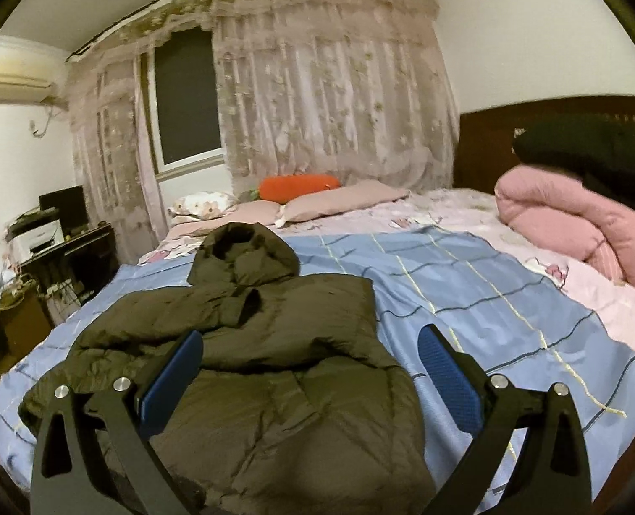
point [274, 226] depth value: 1.23 meters
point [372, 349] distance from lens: 0.29 meters
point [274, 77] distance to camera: 1.35 meters
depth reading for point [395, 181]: 1.62 meters
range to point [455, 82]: 1.38 meters
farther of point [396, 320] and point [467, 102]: Point [467, 102]
